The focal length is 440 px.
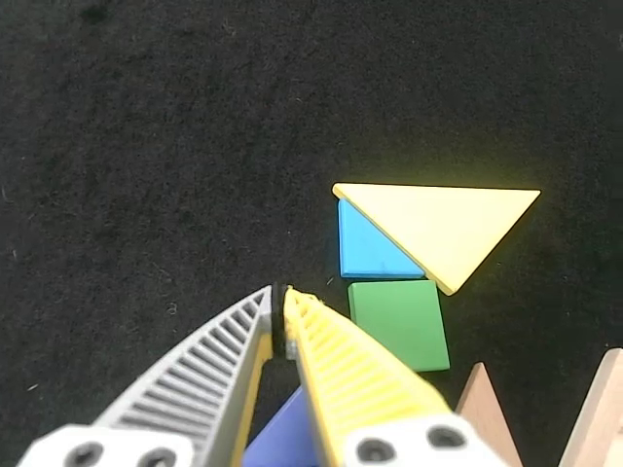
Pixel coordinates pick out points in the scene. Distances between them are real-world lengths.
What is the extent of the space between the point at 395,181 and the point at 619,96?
0.14 m

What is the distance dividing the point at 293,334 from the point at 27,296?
0.386 feet

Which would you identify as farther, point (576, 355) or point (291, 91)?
point (291, 91)

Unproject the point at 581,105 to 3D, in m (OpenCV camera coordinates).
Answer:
(0.151, -0.066, 0.238)

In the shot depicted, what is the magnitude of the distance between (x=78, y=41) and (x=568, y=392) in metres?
0.27

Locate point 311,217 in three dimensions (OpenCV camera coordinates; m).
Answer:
(0.005, -0.005, 0.197)

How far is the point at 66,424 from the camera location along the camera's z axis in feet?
0.51

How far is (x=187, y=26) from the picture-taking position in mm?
230

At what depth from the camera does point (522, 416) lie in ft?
0.57

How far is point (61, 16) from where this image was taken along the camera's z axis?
0.733 ft

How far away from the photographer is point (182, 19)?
23.1 cm

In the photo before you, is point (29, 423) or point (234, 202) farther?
point (234, 202)

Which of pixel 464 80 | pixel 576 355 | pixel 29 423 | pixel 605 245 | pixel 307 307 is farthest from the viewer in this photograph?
pixel 464 80

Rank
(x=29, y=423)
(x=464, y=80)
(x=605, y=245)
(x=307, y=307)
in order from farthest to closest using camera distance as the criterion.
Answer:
(x=464, y=80) → (x=605, y=245) → (x=29, y=423) → (x=307, y=307)

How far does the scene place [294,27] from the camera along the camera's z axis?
9.38 inches

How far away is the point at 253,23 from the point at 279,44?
0.062ft

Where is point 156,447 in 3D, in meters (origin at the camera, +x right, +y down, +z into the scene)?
(-0.023, 0.035, 0.070)

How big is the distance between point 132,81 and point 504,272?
0.636ft

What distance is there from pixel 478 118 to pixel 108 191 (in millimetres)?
182

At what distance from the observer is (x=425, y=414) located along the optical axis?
83mm

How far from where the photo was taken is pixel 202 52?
225mm

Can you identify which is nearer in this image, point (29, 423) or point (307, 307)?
point (307, 307)

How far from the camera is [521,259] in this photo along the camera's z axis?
200mm
